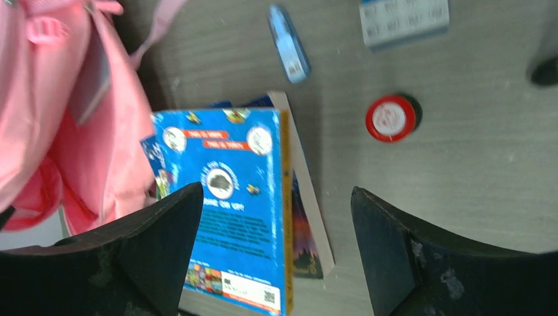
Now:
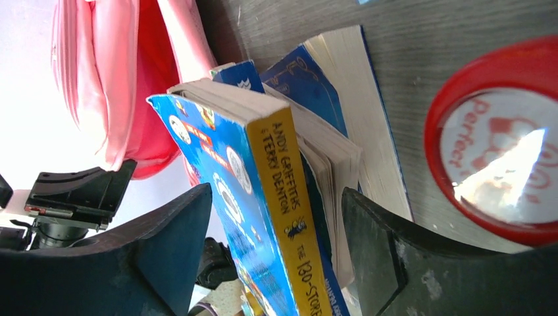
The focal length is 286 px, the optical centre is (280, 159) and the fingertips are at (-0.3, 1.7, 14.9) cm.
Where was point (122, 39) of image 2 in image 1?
[65, 79]
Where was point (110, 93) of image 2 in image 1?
[42, 121]
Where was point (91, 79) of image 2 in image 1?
[25, 106]
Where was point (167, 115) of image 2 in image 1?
[165, 128]
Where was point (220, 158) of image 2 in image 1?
[233, 143]
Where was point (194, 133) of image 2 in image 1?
[199, 136]
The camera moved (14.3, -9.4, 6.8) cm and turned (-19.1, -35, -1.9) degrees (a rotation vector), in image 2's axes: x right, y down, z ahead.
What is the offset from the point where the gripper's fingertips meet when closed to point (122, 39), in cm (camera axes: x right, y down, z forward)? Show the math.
In image 1: (65, 79)
Lens distortion: small
Without the rotation = (65, 79) rotated by (19.1, 35, 1.9) degrees = (262, -13)
Parallax in x = 262 - 122 = 140 px
Pixels from centre = 262 - 280 = -18 px
Depth = (focal length × move right - pixels from centre × move ahead) / parallax = (286 × 14.3 - (-18) × 6.8) / 140 = (4089.8 - (-122.4)) / 140 = 4212.2 / 140 = 30.1 cm
Right of the camera ≈ -16.9 cm
Down from the camera ≈ -12.7 cm
Offset = (right, down, depth) - fingertips = (-16.9, -12.7, 30.1) - (-0.3, 1.7, 14.9) = (-16.6, -14.4, 15.2) cm
Between the fingers? no
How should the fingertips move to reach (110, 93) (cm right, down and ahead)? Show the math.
In image 1: (42, 121)
Lens distortion: small
Without the rotation = (42, 121) rotated by (19.1, 35, 1.9) degrees = (250, 32)
Parallax in x = 250 - 110 = 140 px
Pixels from centre = 250 - 280 = -30 px
Depth = (focal length × move right - pixels from centre × move ahead) / parallax = (286 × 14.3 - (-30) × 6.8) / 140 = (4089.8 - (-204)) / 140 = 4293.8 / 140 = 30.7 cm
Right of the camera ≈ -18.6 cm
Down from the camera ≈ -7.1 cm
Offset = (right, down, depth) - fingertips = (-18.6, -7.1, 30.7) - (-0.3, 1.7, 14.9) = (-18.3, -8.8, 15.8) cm
Between the fingers? no
